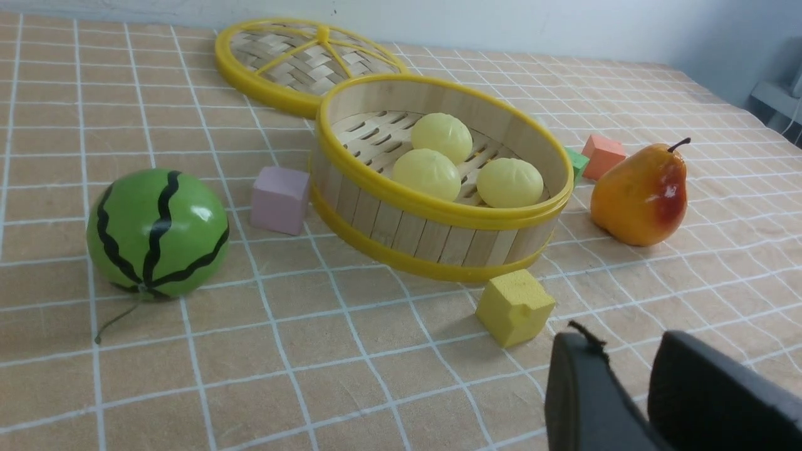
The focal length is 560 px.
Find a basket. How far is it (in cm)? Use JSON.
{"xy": [458, 242], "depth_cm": 40.8}
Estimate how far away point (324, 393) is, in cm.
32.5
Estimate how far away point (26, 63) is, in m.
0.518
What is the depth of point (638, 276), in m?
0.496
